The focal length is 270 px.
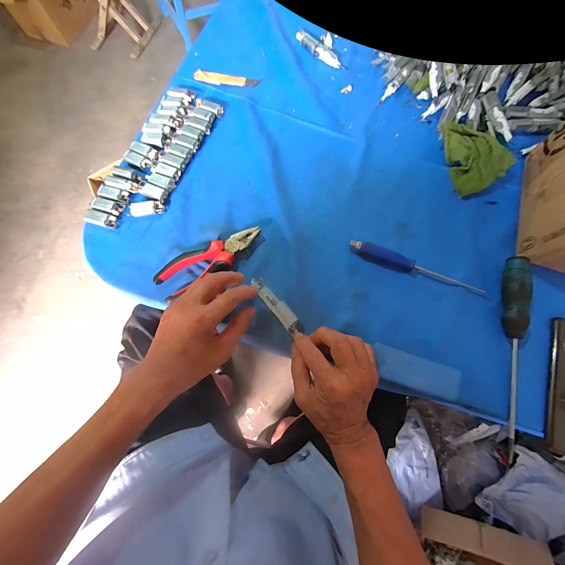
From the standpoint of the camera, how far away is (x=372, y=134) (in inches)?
17.73

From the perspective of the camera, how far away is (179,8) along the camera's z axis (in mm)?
1119

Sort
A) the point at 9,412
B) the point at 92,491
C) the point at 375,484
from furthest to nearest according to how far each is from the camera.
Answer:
1. the point at 9,412
2. the point at 375,484
3. the point at 92,491

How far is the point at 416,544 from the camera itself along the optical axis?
0.26m

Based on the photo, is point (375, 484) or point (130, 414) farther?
point (375, 484)

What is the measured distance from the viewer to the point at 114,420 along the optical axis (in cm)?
26.2

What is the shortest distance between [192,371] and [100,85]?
1599 mm

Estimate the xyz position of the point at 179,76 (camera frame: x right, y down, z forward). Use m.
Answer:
(-0.187, -0.374, 0.491)

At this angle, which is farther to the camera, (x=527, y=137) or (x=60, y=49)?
(x=60, y=49)

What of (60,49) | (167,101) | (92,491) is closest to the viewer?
(92,491)

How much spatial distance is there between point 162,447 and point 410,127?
0.66m

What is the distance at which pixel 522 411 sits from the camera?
324 millimetres

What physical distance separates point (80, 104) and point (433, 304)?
1599mm

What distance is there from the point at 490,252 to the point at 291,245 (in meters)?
0.28

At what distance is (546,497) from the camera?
2.117 feet

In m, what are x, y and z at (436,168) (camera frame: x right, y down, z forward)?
(0.246, -0.182, 0.433)

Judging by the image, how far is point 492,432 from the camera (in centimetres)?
74.6

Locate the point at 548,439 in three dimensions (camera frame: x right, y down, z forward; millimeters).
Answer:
(307, 181, 313)

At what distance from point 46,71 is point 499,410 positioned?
1992mm

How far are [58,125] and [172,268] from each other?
1324mm

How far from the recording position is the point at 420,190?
0.42 metres

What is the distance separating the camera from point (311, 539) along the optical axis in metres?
0.33
